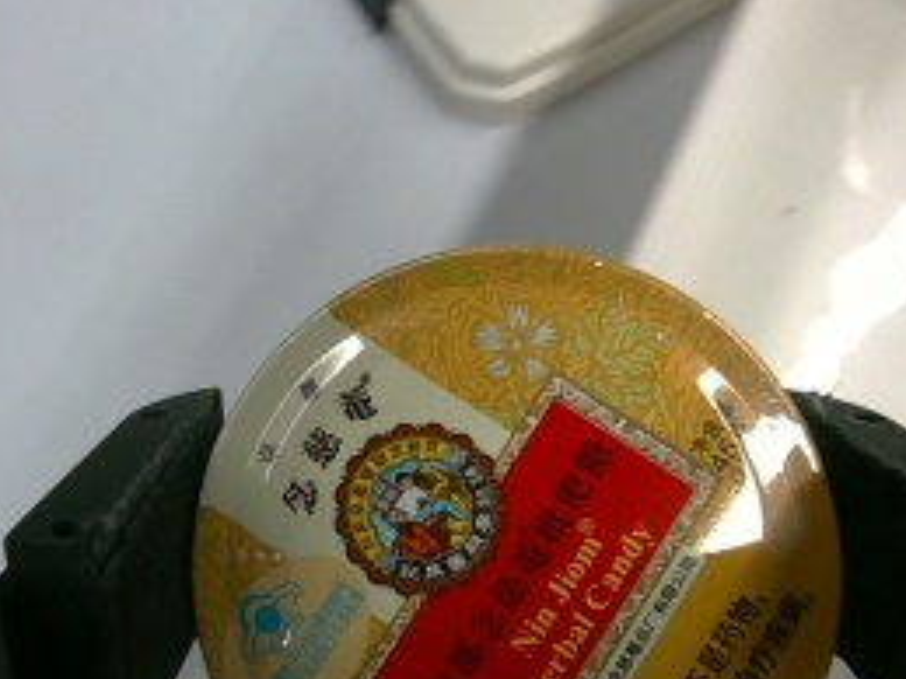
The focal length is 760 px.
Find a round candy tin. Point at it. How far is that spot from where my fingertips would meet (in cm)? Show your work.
Where the fingertips would meet: at (495, 435), depth: about 11.4 cm
Round candy tin: at (519, 575), depth: about 6.8 cm
Forward = object depth - fingertip depth = 6.8 - 11.4 = -4.6 cm
Right of the fingertips: about -0.2 cm
Down from the fingertips: about 0.9 cm
Straight-line distance = sqrt(forward^2 + right^2 + down^2) = sqrt((-4.6)^2 + (-0.2)^2 + 0.9^2) = 4.7 cm
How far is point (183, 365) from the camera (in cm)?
27.7
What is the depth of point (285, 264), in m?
0.281
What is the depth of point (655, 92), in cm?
28.9
